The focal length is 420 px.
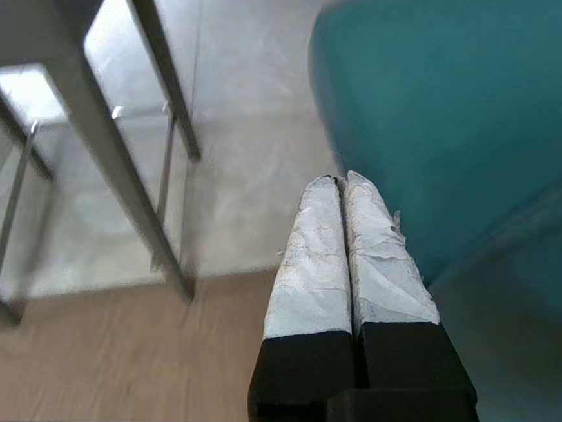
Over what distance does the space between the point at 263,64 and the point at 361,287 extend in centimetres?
148.2

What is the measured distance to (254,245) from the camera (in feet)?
3.21

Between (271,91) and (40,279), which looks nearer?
(40,279)

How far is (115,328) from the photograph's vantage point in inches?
34.09

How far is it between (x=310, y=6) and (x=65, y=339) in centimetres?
151.4

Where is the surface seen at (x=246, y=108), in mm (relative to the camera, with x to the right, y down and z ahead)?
(-104, -321, 1313)

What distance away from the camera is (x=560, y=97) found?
0.25 meters

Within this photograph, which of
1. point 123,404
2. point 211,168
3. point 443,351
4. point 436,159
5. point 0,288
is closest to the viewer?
point 443,351

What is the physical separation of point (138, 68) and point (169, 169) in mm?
576

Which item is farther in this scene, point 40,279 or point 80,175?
point 80,175

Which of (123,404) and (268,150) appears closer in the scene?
(123,404)

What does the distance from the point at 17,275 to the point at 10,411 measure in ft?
1.00

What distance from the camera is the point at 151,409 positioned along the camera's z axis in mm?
763

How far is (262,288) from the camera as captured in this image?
35.64 inches

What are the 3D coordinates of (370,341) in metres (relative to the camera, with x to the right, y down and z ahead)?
(0.017, 0.025, 0.078)

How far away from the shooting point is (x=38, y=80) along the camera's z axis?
1462mm

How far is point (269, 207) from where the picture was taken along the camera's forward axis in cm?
104.7

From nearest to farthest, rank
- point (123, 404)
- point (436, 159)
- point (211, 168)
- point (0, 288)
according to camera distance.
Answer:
point (436, 159) → point (123, 404) → point (0, 288) → point (211, 168)

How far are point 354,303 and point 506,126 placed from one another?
0.684ft

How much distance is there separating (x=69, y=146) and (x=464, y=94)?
4.012ft

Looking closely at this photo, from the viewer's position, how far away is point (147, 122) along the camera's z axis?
1.29 m

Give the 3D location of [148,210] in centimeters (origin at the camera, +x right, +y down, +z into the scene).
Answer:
(-20.6, -0.1, 66.8)

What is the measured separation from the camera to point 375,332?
0.262 feet
